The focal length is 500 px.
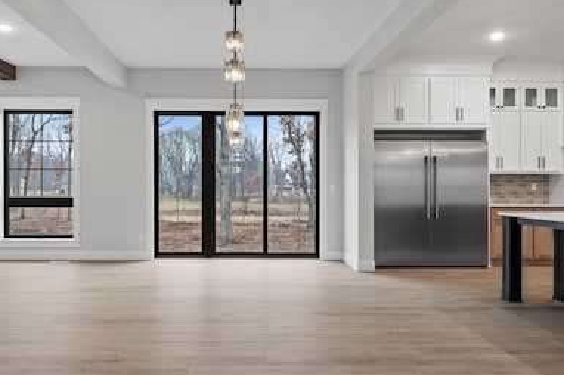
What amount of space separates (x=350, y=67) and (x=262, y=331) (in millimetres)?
4408

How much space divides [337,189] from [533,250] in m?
2.76

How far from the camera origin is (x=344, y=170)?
7.43 meters

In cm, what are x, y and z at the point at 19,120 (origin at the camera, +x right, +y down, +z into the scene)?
(-404, -104, 736)

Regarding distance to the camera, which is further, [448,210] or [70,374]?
[448,210]

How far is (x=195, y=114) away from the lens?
7560mm

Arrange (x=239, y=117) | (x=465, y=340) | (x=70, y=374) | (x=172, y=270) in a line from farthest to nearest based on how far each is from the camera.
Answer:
1. (x=172, y=270)
2. (x=239, y=117)
3. (x=465, y=340)
4. (x=70, y=374)

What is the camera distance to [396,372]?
121 inches

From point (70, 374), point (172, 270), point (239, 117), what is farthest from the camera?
point (172, 270)

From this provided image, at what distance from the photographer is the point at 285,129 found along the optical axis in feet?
25.3

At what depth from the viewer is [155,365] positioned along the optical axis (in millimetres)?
3052

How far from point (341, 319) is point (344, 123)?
3.82 m

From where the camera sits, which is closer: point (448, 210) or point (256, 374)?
point (256, 374)

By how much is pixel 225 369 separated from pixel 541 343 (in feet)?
7.51

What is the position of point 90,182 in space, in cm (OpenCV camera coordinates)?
(-286, -8, 723)

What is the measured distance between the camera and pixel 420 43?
645 cm

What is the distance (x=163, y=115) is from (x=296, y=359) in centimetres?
518

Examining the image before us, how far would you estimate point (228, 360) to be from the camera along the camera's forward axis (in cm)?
318

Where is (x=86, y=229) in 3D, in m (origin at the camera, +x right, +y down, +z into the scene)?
(-2.93, 0.63, 7.24)

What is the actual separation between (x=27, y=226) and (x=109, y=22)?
3749 mm

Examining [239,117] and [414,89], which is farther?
[414,89]

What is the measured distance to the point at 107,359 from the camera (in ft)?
10.2

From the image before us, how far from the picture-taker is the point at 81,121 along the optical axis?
7225mm
